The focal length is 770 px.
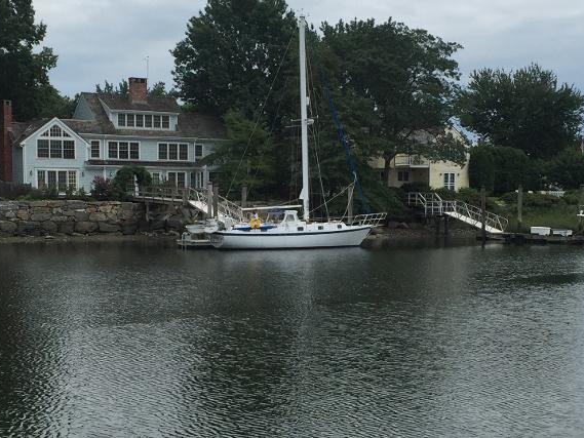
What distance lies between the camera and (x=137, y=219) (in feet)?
182

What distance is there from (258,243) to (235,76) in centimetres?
2720

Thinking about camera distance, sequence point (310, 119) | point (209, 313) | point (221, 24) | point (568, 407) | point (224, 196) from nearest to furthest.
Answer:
point (568, 407) < point (209, 313) < point (310, 119) < point (224, 196) < point (221, 24)

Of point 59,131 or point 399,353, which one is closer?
point 399,353

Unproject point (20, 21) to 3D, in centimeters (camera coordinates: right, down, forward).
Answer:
(-2230, -1624, 6280)

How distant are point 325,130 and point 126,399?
42304 mm

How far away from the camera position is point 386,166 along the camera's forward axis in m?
62.8

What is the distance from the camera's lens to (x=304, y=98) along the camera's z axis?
4591 centimetres

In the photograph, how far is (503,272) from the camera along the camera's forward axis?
35.3 metres

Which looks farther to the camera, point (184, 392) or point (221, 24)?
point (221, 24)

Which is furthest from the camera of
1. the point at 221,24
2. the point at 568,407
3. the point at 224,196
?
the point at 221,24

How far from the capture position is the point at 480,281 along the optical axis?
106ft

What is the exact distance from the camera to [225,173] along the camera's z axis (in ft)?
194

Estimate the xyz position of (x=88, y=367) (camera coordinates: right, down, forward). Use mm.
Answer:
(-4798, 3514, 18081)

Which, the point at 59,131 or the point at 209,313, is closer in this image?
the point at 209,313

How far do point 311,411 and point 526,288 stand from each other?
58.4 feet

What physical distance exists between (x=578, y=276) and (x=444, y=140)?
1131 inches

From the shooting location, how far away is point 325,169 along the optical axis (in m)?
55.5

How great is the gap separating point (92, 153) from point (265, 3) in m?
20.3

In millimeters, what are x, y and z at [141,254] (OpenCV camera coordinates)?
(-8430, 2007, 42787)

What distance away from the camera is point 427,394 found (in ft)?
52.0

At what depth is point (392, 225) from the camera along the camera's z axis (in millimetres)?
60120

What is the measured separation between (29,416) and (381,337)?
986 centimetres
